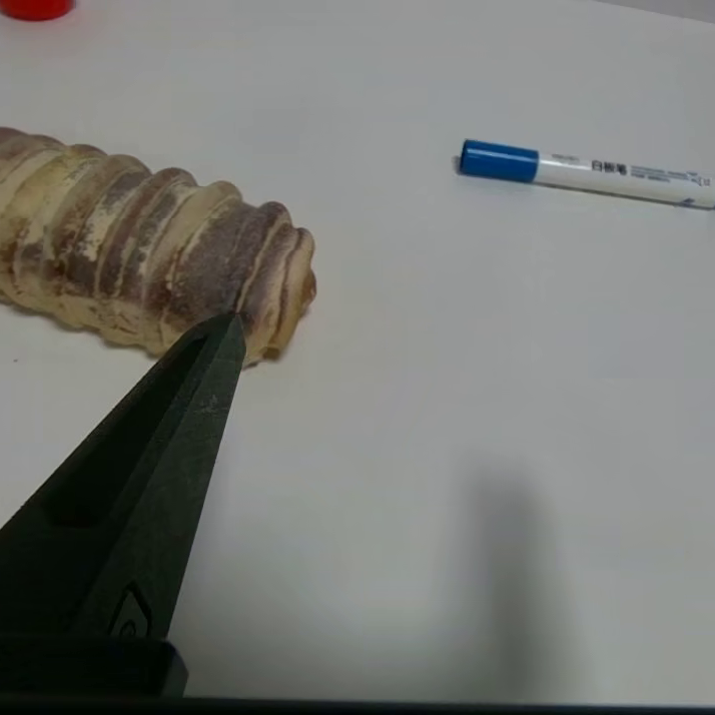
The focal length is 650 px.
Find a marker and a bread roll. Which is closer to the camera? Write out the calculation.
Marker: at (488, 160), depth: about 33.0 cm
Bread roll: at (42, 222), depth: about 21.2 cm
Compare the depths: 21.2 < 33.0
Closer: bread roll
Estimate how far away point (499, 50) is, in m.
0.457
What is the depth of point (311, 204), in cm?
30.4
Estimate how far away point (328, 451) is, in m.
0.215
